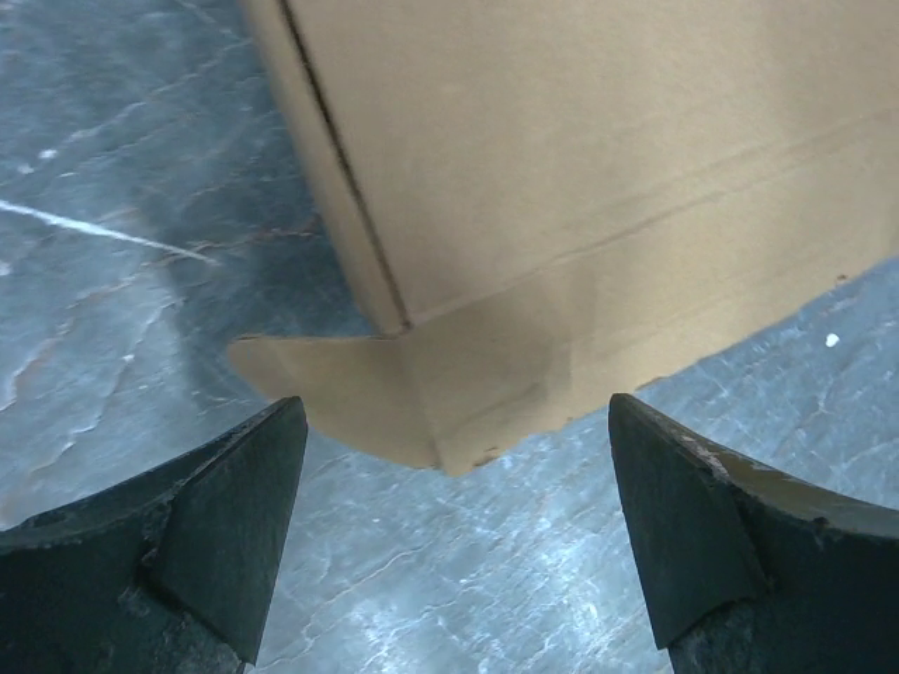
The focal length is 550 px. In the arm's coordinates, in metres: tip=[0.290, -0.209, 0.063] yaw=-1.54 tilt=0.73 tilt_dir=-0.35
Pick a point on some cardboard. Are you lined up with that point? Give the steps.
Cardboard: pixel (576, 195)
Going straight down, the gripper lands at: (449, 406)
Offset right in the image ≈ 0.027 m
Offset up in the image ≈ 0.055 m
Image right, in the arm's axes = (cos(yaw), sin(yaw)) = (cos(-1.54), sin(-1.54)) = (0.031, -1.000)
Image up, in the arm's axes = (-sin(yaw), cos(yaw)) = (1.000, 0.031)
Move = offset right × image right + offset up × image up = 0.027 × (0.031, -1.000) + 0.055 × (1.000, 0.031) = (0.056, -0.025) m
Target = tip + move = (0.290, -0.209) + (0.056, -0.025) = (0.346, -0.234) m
Length of the move = √(0.056² + (-0.025)²) = 0.061 m
Lined up (within 0.02 m)? 0.061 ≥ 0.02, so no
